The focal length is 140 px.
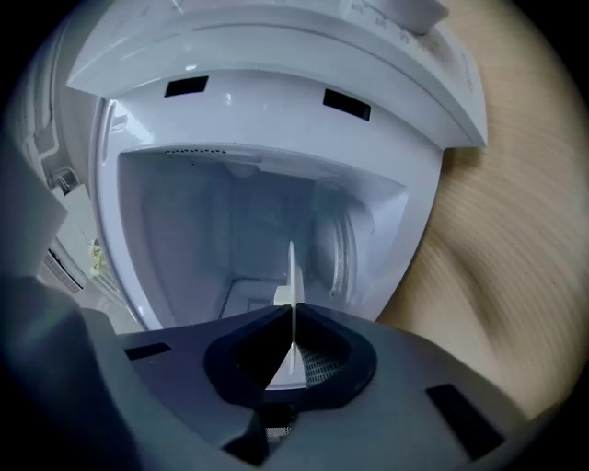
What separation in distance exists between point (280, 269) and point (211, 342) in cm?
32.9

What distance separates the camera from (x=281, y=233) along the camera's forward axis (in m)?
0.315

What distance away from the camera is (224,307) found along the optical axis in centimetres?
26.4

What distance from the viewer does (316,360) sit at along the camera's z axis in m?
0.078

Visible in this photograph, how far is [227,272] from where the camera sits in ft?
1.077

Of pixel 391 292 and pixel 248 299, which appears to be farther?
pixel 248 299

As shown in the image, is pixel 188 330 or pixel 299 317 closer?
pixel 188 330

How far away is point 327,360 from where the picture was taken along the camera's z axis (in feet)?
0.224

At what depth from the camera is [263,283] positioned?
0.373m

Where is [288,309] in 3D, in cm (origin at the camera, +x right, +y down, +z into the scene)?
(-0.6, 5.4, 9.6)

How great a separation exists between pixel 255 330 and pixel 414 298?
0.391 feet

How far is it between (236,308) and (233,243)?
152mm

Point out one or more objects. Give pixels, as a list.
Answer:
- plate [293, 275]

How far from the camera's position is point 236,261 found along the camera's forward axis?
340 millimetres

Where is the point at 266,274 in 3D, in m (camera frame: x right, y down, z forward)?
(-0.083, 0.105, 0.373)

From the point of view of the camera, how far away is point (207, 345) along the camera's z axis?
4.2cm

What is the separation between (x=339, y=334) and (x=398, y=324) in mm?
85

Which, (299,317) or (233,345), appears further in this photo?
(299,317)
